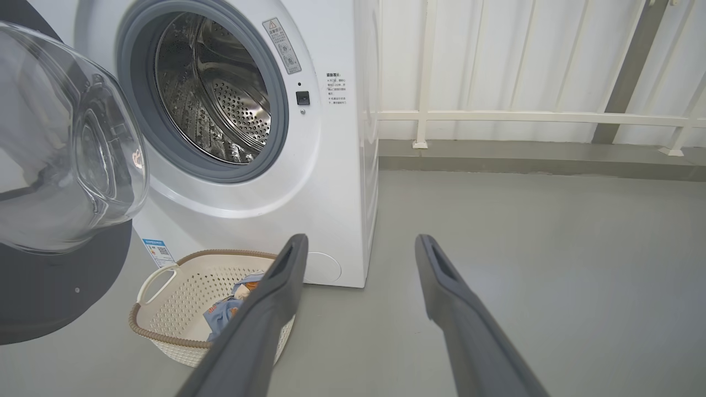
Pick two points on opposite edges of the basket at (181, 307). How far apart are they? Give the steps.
Real size ≈ 21.6 cm
Opposite edges: (155, 344), (224, 250)
Size in the image = √((224 - 155)² + (344 - 250)²) = 117 px
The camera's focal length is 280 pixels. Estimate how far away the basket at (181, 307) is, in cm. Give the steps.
Depth = focal length × real size / size in the image = 280 × 21.6 / 117 = 51.7 cm
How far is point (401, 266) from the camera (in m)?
0.723
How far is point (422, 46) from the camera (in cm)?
111.2
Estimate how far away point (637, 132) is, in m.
1.149
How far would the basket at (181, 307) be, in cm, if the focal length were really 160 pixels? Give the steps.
Depth = focal length × real size / size in the image = 160 × 21.6 / 117 = 29.5 cm
